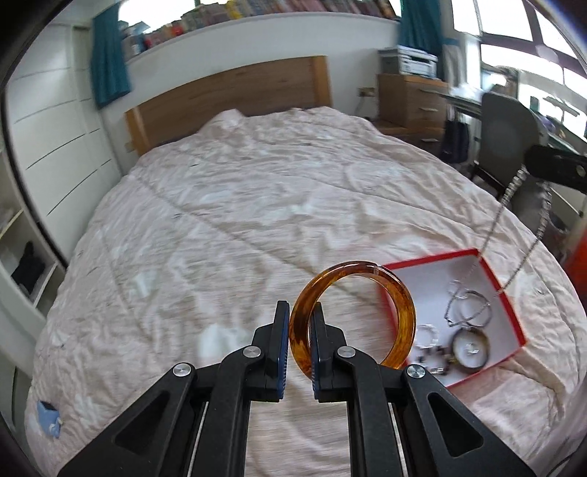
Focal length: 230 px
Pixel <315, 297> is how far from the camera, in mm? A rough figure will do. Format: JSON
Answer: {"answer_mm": 115}
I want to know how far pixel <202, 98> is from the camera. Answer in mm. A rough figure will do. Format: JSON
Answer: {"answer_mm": 1250}
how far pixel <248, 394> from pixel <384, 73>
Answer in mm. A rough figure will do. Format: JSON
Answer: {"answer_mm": 2105}
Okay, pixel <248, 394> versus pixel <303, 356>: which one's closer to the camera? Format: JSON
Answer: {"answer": "pixel <248, 394>"}
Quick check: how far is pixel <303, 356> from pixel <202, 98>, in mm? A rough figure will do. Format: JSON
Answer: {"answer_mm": 1756}
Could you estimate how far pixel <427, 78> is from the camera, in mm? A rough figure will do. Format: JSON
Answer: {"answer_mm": 1111}
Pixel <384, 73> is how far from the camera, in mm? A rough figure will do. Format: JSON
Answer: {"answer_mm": 1340}
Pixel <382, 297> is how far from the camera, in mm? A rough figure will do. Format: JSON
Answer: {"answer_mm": 328}
